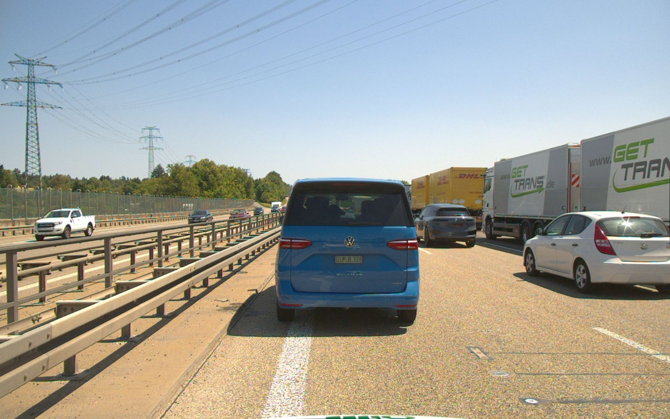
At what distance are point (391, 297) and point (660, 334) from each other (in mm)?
3438

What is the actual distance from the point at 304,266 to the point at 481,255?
12759 mm

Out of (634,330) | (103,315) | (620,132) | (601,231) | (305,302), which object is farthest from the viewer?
(620,132)

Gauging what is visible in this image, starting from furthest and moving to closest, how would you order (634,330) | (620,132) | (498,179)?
(498,179) > (620,132) > (634,330)

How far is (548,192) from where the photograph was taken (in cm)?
2080

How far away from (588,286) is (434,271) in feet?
13.6

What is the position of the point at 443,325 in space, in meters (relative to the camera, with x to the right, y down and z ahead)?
(1.34, 1.49, 7.39)

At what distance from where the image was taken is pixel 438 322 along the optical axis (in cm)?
745

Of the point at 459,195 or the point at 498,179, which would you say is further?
the point at 459,195

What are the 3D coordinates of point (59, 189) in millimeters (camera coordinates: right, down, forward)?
(-25185, -1404, 50576)

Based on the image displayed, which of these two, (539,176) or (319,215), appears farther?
(539,176)

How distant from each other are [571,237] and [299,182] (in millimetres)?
6625

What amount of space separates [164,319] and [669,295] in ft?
28.7

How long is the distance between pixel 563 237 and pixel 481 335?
5.55 metres

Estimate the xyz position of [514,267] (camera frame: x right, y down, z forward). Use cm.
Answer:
(462, 155, 1497)

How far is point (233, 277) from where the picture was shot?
11.6 meters

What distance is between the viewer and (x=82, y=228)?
36.1 metres

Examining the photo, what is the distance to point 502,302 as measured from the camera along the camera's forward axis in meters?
9.31

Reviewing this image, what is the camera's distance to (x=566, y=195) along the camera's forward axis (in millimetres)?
18973

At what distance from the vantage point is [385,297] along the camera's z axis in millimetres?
6746

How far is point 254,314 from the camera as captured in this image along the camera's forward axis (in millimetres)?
8158

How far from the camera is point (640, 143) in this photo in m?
14.7

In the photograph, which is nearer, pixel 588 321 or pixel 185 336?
pixel 185 336
